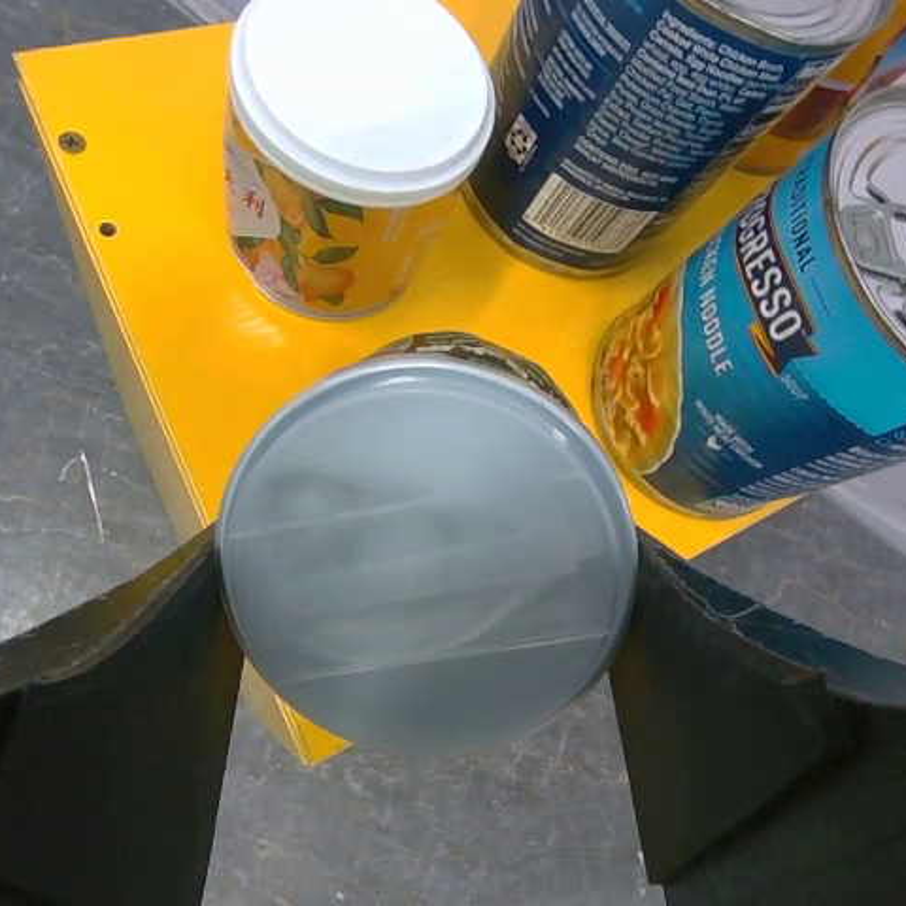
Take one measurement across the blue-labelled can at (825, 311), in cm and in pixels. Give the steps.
Real span ≈ 7.7 cm
Edge pixels: (783, 177), (876, 469)
Span in the image = √((876 - 783)² + (469 - 177)²) = 306 px
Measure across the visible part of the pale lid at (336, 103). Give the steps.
Real span ≈ 6.4 cm
Edge pixels: (234, 103), (493, 103)
Span in the image = 493 - 234 = 259 px
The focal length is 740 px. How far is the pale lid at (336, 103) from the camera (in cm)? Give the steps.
Distance = focal length × real span / span in the image = 740 × 6.4 / 259 = 18.3 cm
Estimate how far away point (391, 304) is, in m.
0.24
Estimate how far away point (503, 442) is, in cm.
11.6
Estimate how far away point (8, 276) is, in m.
0.56
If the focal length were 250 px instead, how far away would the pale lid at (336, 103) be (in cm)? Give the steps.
Distance = focal length × real span / span in the image = 250 × 6.4 / 259 = 6.2 cm
